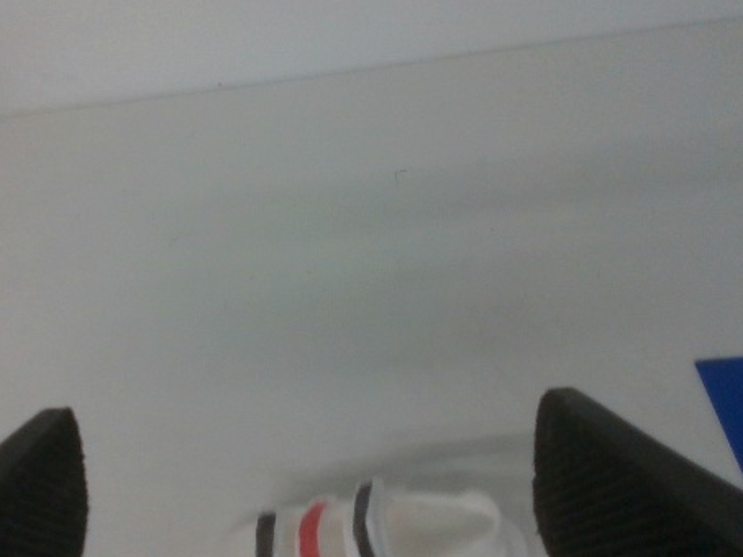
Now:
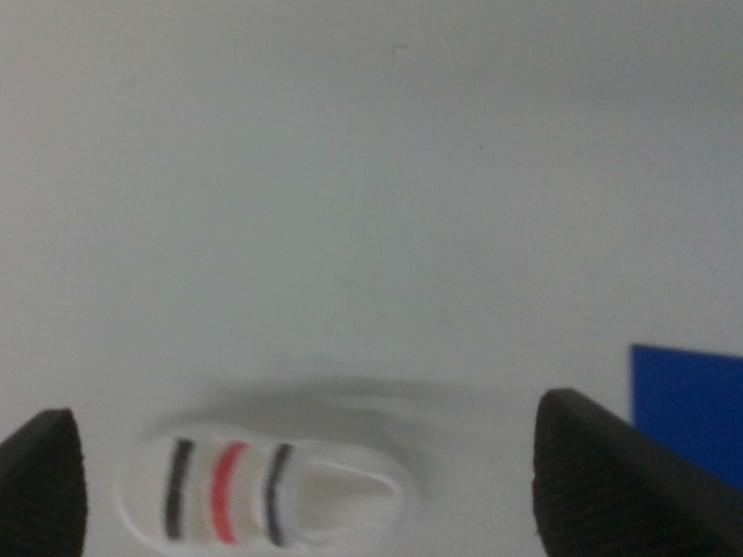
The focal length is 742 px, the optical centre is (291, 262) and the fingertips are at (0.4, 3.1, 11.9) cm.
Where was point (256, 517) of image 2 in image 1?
out of view
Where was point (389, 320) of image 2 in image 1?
[448, 385]
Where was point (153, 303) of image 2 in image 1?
[220, 411]
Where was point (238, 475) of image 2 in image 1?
[325, 530]
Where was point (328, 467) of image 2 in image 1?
[416, 503]
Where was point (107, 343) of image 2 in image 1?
[182, 451]
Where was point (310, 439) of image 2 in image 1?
[392, 485]
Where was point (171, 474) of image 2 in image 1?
[259, 549]
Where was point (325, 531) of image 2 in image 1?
out of view
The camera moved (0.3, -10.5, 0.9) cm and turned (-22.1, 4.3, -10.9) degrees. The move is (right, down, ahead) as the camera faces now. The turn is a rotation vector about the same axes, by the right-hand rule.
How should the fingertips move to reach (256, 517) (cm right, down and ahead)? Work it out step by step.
Same point in image 1: out of view, so can't triangulate
Depth by eye ≈ 30.7 cm
Right of the camera = (x - centre x) · depth / focal length = (256 - 291) · 30.7 / 742 = -1.4 cm
Down from the camera = (y - centre y) · depth / focal length = (517 - 262) · 30.7 / 742 = 10.6 cm
Offset = (right, down, depth) - fingertips = (-1.4, 10.6, 30.7) - (0.4, 3.1, 11.9) = (-1.8, 7.5, 18.8) cm
Between the fingers? no
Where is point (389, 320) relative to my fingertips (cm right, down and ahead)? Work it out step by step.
Same point in image 1: (448, 385)
Lens distortion: small
With the camera's turn undone = (448, 385) rotated by (22.1, -4.3, 10.9) degrees = (392, 119)
Parallax in y = 119 - 320 = -201 px
Pixels from centre = 119 - 262 = -143 px
Depth = (focal length · move down - pixels from centre · move ahead) / parallax = (742 · (-10.5) - (-143) · 0.9) / (-201) = (-7791 - (-128.7)) / (-201) = -7662.3 / (-201) = 38.1 cm
Right of the camera = (x - centre x) · depth / focal length = (389 - 291) · 38.1 / 742 = 5.0 cm
Down from the camera = (y - centre y) · depth / focal length = (320 - 262) · 38.1 / 742 = 3.0 cm
Offset = (right, down, depth) - fingertips = (5.0, 3.0, 38.1) - (0.4, 3.1, 11.9) = (4.6, -0.1, 26.2) cm
Between the fingers? no
